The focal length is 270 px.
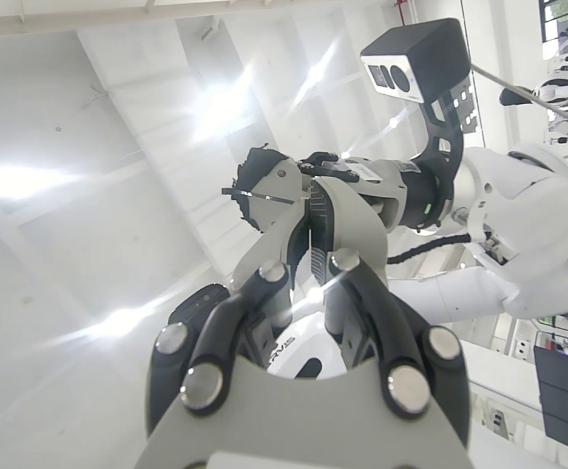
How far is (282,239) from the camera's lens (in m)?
0.114

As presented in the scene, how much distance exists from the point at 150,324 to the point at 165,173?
144.0cm

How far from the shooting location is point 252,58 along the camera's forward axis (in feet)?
9.607

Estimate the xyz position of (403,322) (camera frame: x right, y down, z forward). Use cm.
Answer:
(3.4, 2.4, 7.8)

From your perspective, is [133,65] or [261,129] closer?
[133,65]

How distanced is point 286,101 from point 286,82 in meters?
0.244

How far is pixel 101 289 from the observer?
8.313ft

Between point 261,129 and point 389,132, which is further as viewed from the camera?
point 389,132

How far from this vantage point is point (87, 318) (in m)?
2.492

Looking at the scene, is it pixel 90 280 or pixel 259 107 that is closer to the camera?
pixel 90 280

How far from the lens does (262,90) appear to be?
3.036m

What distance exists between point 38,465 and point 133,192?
217.3cm

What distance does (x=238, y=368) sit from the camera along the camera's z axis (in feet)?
0.249

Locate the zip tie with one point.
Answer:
(261, 195)

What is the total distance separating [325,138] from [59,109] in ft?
9.514

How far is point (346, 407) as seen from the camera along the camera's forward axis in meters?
0.065

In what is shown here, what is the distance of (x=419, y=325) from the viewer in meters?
0.081

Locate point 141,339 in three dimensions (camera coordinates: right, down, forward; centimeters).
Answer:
(-130.1, 93.5, 282.4)
